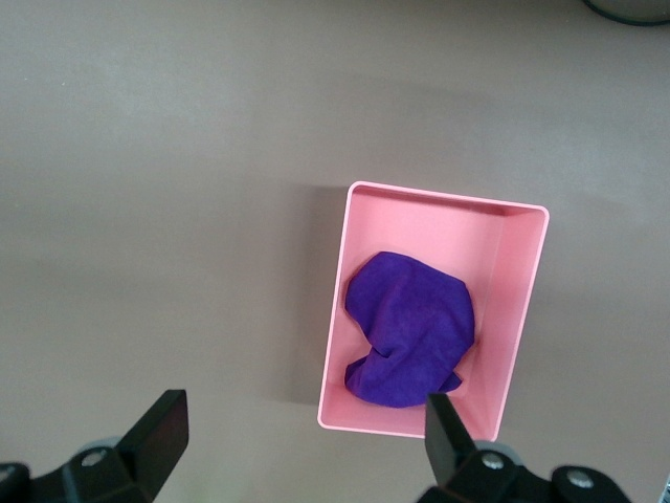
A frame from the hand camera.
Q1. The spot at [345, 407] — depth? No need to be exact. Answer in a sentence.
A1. It's roughly 0.57 m from the lens.

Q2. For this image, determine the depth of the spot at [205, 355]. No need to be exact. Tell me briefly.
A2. Maybe 0.61 m.

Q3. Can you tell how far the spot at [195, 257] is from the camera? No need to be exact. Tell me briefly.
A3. Maybe 0.58 m.

